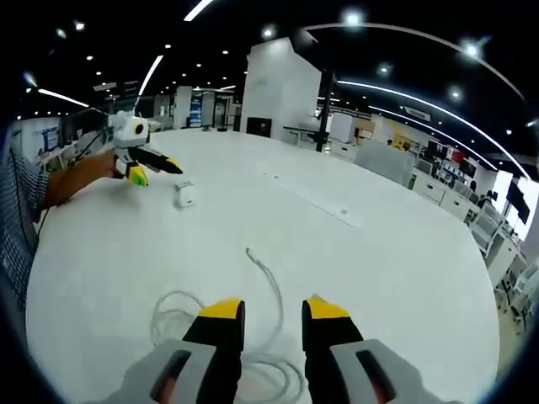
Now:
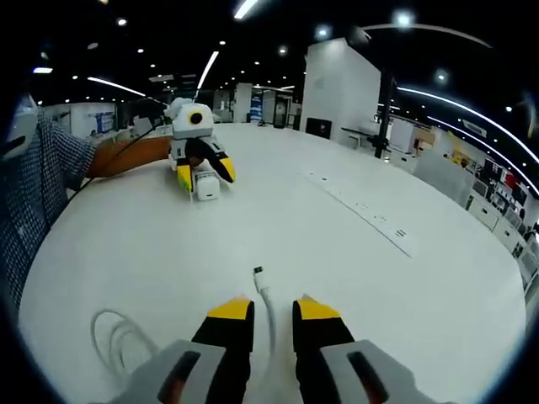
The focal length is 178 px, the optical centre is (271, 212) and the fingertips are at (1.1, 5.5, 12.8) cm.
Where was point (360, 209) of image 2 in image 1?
[314, 200]
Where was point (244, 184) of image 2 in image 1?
[201, 190]
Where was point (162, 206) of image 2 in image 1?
[127, 220]
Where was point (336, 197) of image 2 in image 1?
[289, 191]
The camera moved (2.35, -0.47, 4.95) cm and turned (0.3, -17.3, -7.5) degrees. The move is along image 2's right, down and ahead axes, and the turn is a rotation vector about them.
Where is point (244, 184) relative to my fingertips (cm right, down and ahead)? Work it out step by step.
Same point in image 1: (201, 190)
Lens distortion: too large to triangulate
Depth ~ 32.5 cm
Right of the camera = (x - centre x) * depth / focal length = (244 - 271) * 32.5 / 178 = -4.9 cm
Down from the camera = (y - centre y) * depth / focal length = (184 - 212) * 32.5 / 178 = -5.1 cm
From the fingertips = (right, down, depth) - fingertips = (-4.9, -5.1, 32.5) - (1.1, 5.5, 12.8) = (-6.0, -10.6, 19.7) cm
Would closing now pinch that exact spot? no
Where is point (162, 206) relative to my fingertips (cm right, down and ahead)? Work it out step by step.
Same point in image 1: (127, 220)
Lens distortion: too large to triangulate
Depth ~ 23.8 cm
Right of the camera ~ -16.8 cm
Down from the camera ~ -0.9 cm
From the fingertips = (right, down, depth) - fingertips = (-16.8, -0.9, 23.8) - (1.1, 5.5, 12.8) = (-17.9, -6.4, 11.0) cm
Would closing now pinch that exact spot? no
